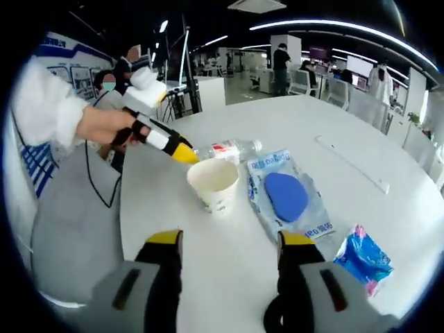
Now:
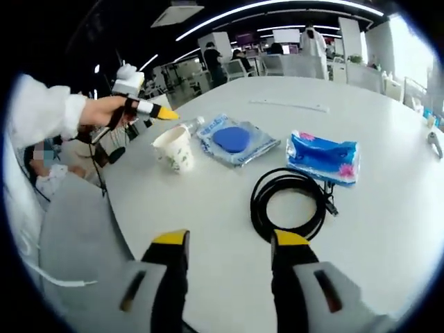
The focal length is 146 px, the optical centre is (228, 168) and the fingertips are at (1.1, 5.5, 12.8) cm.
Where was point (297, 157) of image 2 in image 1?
[341, 259]
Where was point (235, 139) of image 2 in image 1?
[290, 200]
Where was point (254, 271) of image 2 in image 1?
out of view
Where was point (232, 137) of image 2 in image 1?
[288, 195]
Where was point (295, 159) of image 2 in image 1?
[339, 260]
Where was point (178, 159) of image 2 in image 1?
[214, 207]
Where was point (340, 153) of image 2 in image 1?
[376, 269]
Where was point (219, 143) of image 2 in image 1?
[270, 196]
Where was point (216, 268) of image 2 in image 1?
out of view
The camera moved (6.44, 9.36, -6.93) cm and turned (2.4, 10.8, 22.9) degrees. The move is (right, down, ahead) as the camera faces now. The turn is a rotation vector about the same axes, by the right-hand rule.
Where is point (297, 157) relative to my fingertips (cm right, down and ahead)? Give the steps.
Match in image 1: (341, 259)
Lens distortion: too large to triangulate
Estimated depth: about 23.8 cm
Right of the camera: about 12.3 cm
Down from the camera: about -1.9 cm
From the fingertips = (right, down, depth) - fingertips = (12.3, -1.9, 23.8) - (1.1, 5.5, 12.8) = (11.2, -7.4, 11.0) cm
Between the fingers? no
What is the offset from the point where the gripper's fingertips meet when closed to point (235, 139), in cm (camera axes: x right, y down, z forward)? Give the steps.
Match in image 1: (290, 200)
Lens distortion: small
With the camera's turn undone = (290, 200) rotated by (-2.4, -10.8, -22.9) degrees = (269, 184)
Disparity in y = 184 - 139 = 45 px
Pixels from centre = 184 - 168 = 16 px
Depth = (focal length * move down - pixels from centre * move ahead) / disparity = (146 * 9.36 - 16 * (-6.93)) / 45 = (1366.56 - (-110.88)) / 45 = 1477.44 / 45 = 32.8 cm
Right of the camera = (x - centre x) * depth / focal length = (235 - 228) * 32.8 / 146 = 1.6 cm
Down from the camera = (y - centre y) * depth / focal length = (139 - 168) * 32.8 / 146 = -6.5 cm
From the fingertips = (right, down, depth) - fingertips = (1.6, -6.5, 32.8) - (1.1, 5.5, 12.8) = (0.5, -12.0, 20.0) cm
Between the fingers? no
